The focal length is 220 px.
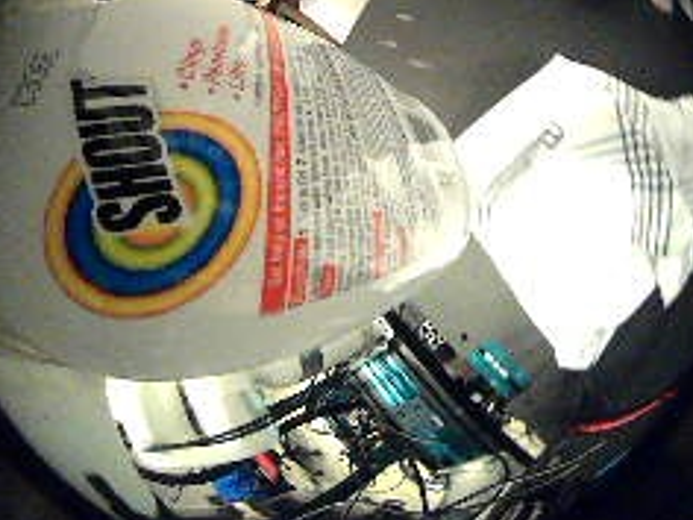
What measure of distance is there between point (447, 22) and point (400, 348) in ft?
1.881

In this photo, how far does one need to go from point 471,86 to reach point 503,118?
0.236 ft

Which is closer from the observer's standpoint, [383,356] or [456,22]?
[456,22]

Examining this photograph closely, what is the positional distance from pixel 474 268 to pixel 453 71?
27.1 centimetres

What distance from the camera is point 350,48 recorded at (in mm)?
323

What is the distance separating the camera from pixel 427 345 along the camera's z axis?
41.9 centimetres

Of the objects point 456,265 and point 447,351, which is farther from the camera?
point 447,351

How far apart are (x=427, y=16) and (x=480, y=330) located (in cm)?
49.2

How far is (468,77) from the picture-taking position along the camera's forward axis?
0.678 feet

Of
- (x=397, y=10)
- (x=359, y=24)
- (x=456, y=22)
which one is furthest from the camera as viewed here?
(x=359, y=24)

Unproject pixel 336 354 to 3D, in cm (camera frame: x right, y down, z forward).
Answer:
(-1.7, 17.3, 41.0)

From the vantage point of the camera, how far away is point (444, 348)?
380 millimetres

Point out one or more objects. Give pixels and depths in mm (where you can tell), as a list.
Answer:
- white cloth [597, 218]
- dark table [480, 24]: 164 mm
- white spray bottle [215, 186]

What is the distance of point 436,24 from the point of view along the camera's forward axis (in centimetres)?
20.3

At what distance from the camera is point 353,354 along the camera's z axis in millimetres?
447

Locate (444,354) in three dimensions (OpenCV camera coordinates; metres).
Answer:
(0.166, 0.172, 0.373)

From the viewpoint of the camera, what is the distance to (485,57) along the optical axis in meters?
0.181

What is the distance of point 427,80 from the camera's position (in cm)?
24.4
